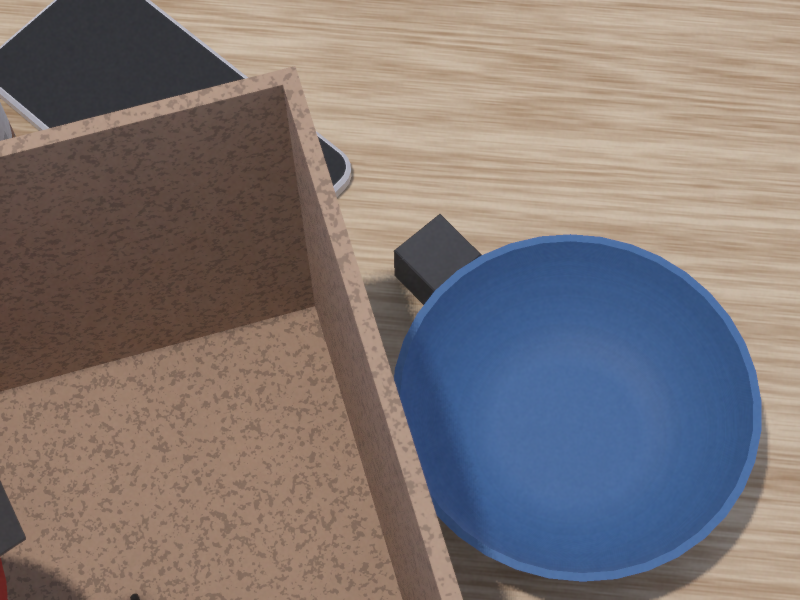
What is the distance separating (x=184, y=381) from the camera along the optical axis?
2.044ft

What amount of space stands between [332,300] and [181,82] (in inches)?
7.42

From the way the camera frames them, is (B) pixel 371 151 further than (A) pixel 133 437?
Yes

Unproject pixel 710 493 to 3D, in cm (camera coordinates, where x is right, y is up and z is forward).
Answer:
(11.3, -7.1, 58.0)

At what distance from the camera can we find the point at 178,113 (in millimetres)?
481

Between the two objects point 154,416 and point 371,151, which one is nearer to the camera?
point 154,416

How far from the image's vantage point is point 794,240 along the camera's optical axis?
2.129 ft

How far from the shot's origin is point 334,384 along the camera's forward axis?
2.041ft

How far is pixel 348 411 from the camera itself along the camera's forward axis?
0.60 metres

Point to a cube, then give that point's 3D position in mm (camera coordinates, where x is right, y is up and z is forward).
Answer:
(432, 257), at (13, 17, 620)

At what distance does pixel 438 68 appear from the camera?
2.245ft

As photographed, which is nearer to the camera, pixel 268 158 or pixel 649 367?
pixel 268 158

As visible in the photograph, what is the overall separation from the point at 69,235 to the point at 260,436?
12.6 cm

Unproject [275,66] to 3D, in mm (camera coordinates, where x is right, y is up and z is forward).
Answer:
(-54, 101, 685)

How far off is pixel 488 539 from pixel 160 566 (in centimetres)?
12.4

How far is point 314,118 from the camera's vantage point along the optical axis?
0.68m

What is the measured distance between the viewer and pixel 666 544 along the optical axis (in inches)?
22.40

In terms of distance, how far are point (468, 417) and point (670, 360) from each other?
0.08 meters
